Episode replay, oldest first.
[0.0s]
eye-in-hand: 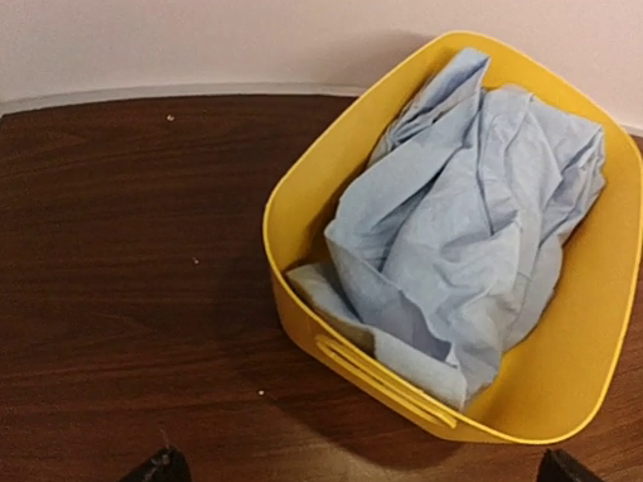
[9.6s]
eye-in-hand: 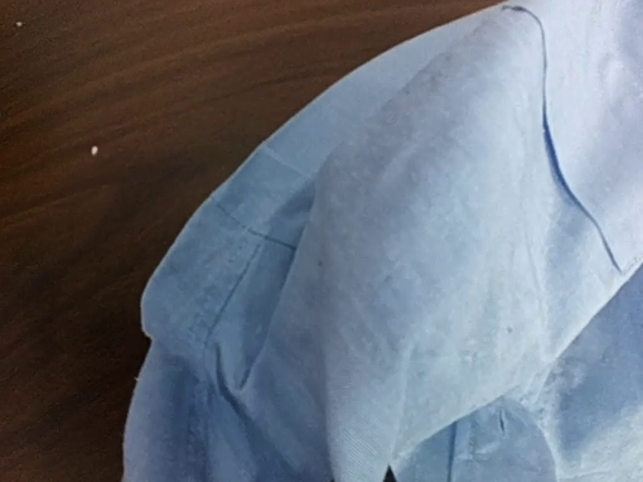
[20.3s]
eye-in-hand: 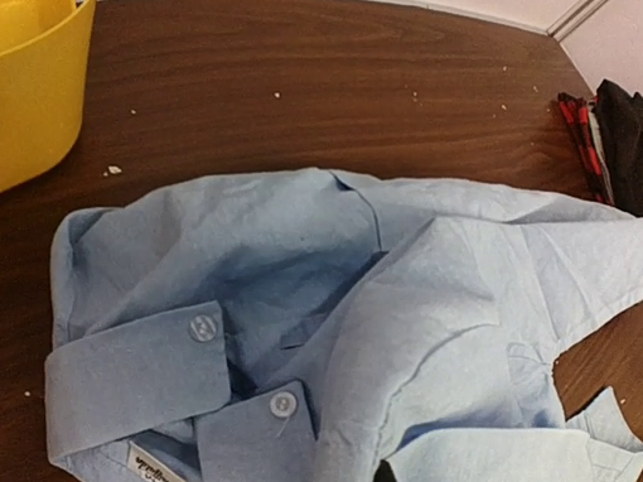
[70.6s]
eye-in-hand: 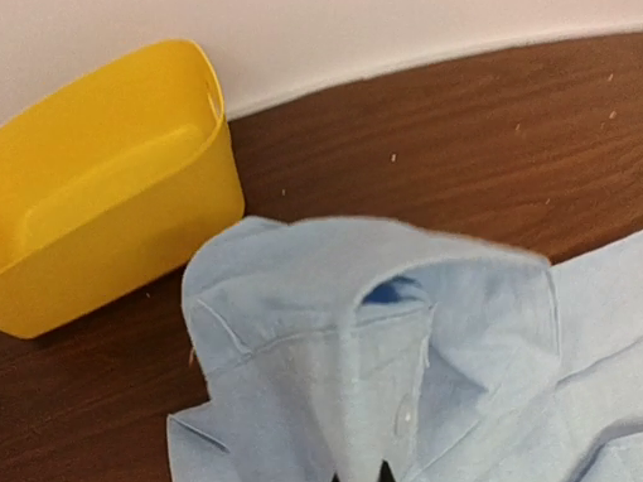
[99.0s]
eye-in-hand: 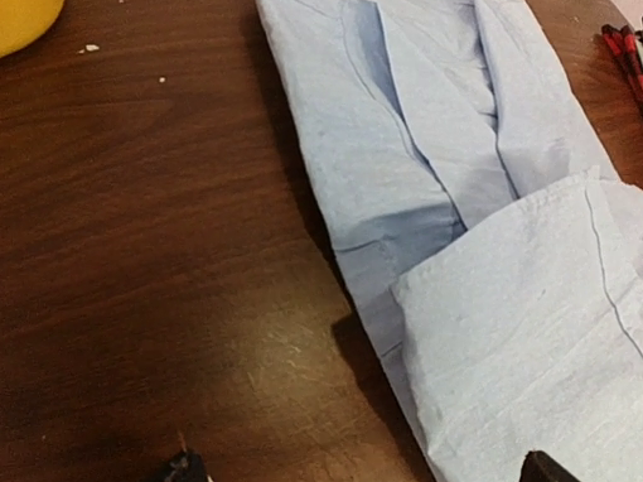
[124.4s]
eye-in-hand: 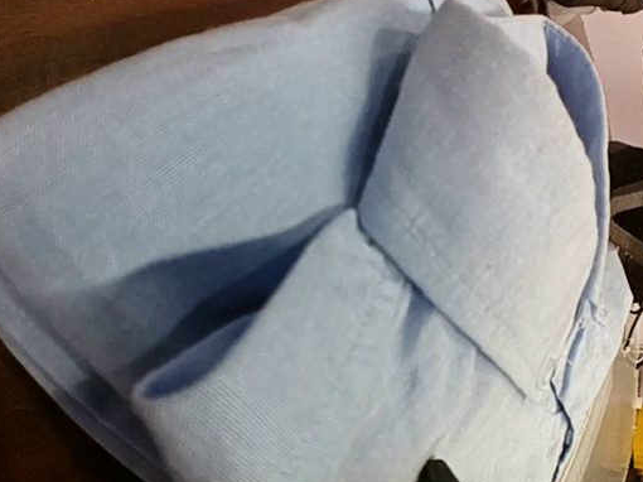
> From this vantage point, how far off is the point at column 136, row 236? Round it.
About 7 cm.
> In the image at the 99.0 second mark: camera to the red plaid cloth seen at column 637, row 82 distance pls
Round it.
About 37 cm.
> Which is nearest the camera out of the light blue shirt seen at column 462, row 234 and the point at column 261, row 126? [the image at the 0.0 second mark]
The light blue shirt seen at column 462, row 234.
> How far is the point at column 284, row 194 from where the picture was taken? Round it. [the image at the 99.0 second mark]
About 21 cm.
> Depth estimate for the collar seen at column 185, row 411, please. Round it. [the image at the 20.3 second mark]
About 17 cm.
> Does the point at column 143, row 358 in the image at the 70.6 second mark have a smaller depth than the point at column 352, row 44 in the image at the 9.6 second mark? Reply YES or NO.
NO.
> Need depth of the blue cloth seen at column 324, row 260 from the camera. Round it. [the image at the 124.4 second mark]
About 8 cm.
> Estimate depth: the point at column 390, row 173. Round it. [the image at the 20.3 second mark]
About 33 cm.
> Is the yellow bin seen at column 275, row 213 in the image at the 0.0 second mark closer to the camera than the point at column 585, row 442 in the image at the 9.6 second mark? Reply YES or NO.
NO.
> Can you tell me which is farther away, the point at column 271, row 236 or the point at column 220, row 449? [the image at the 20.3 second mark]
The point at column 271, row 236.
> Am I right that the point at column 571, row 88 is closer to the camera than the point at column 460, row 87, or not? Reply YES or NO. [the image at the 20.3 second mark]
NO.
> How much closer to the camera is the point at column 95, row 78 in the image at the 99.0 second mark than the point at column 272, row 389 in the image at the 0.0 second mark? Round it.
7 cm.
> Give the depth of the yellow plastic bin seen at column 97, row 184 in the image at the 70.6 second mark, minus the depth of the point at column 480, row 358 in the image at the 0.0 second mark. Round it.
17 cm.
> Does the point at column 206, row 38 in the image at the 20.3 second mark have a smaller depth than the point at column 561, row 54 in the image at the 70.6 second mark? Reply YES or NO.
YES.
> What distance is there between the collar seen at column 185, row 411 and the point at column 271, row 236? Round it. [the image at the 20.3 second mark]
About 9 cm.
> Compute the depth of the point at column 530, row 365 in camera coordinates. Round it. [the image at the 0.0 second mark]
About 27 cm.
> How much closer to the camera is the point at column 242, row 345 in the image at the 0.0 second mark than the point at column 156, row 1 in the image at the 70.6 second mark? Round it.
7 cm.
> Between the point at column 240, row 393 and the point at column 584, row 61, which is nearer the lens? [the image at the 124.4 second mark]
The point at column 240, row 393.
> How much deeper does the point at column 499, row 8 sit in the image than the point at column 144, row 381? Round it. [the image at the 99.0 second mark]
About 14 cm.
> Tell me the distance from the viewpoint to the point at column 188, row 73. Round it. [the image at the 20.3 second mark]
About 29 cm.
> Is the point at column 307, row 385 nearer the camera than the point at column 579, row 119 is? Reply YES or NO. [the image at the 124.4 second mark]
YES.
